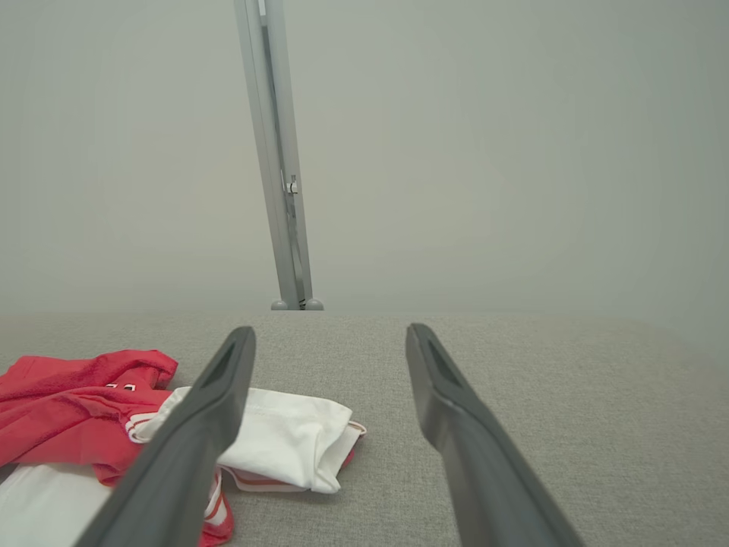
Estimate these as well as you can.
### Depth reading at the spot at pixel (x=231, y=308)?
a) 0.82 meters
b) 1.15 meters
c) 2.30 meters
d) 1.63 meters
a

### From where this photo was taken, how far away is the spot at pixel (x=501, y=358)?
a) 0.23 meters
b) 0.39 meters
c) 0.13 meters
b

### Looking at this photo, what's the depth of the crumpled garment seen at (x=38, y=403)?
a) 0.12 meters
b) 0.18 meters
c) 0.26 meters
c

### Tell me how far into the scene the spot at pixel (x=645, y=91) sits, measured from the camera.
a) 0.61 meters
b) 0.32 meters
a

